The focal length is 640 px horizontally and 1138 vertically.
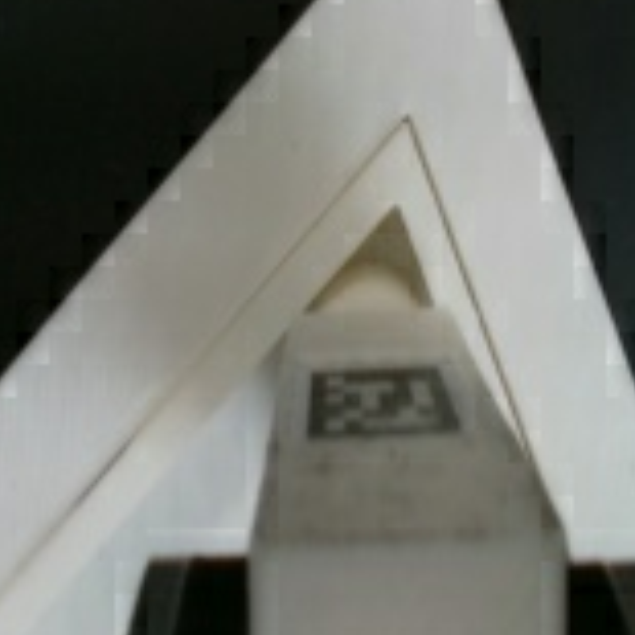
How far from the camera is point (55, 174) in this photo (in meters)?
0.16

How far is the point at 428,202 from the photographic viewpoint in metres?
0.12

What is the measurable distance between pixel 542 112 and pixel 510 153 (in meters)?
0.03

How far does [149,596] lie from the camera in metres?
0.08

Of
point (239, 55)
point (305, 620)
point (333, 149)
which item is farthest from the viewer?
point (239, 55)

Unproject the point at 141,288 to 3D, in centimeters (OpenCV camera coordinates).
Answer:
(-3.5, -0.3, 13.1)

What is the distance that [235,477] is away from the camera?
162 mm

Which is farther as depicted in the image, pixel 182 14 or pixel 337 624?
pixel 182 14

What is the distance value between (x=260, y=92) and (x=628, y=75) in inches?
3.35

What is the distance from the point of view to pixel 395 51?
4.83 inches

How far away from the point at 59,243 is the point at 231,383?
0.183 feet

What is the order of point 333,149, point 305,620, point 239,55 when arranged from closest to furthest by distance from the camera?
point 305,620
point 333,149
point 239,55

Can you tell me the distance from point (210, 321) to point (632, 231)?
97 millimetres

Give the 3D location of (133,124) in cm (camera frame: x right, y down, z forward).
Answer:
(-4.4, -2.6, 15.6)

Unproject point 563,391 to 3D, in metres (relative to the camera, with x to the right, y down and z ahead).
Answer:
(0.048, 0.008, 0.125)

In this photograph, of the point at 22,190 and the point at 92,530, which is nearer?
the point at 92,530

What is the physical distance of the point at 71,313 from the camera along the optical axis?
13.2cm

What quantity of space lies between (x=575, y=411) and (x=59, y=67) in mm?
124

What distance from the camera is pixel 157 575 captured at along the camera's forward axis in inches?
3.31

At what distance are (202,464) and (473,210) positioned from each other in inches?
3.02

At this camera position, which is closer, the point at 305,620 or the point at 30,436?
the point at 305,620

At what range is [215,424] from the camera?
16.1 cm

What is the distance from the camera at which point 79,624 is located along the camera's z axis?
0.17 metres
